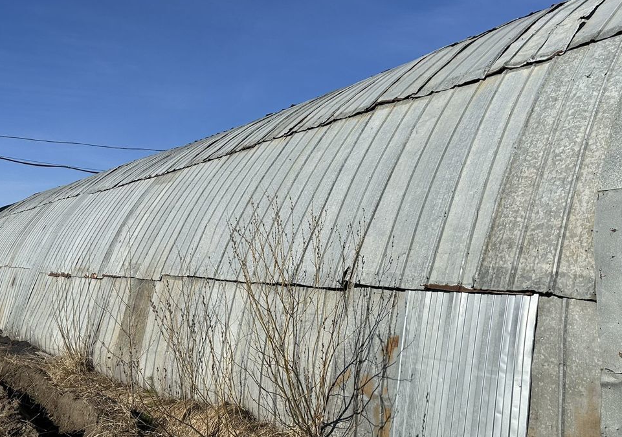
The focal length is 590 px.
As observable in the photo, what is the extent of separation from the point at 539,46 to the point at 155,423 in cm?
627

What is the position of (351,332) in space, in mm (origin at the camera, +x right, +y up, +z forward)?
(407, -1158, 6037)

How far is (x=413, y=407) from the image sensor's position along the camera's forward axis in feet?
17.1

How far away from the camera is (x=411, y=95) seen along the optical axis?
8062 mm

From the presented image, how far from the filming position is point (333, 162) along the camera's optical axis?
822cm

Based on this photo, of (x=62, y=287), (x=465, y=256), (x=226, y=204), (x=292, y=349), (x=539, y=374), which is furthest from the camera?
(x=62, y=287)

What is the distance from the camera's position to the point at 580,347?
4220 millimetres

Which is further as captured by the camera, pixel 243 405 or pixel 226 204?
pixel 226 204

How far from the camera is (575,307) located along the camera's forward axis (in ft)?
14.3

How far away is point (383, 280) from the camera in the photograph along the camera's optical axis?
594cm

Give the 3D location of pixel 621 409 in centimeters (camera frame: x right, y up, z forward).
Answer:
(202, -125, 390)

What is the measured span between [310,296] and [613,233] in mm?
3274

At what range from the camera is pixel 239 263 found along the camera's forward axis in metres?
8.16

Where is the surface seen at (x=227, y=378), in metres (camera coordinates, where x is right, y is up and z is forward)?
(-0.99, -1.89, 7.02)

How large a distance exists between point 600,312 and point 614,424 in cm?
73

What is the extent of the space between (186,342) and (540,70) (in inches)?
222

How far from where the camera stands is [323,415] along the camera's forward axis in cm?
592

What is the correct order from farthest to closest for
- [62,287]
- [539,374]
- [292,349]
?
[62,287]
[292,349]
[539,374]

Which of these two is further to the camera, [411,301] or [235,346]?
[235,346]

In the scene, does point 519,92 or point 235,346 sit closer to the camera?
point 519,92

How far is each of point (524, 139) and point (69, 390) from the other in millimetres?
7663

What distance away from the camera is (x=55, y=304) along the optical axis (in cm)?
1317

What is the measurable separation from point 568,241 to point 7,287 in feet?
52.9
